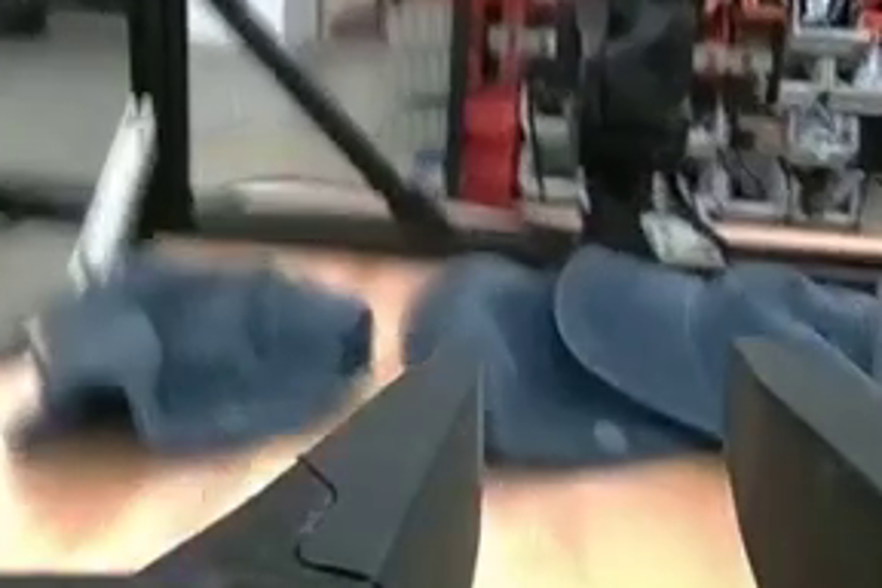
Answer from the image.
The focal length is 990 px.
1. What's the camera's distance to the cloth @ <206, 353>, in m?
0.520 m.
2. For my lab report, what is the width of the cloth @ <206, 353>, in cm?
16.2 cm or so.
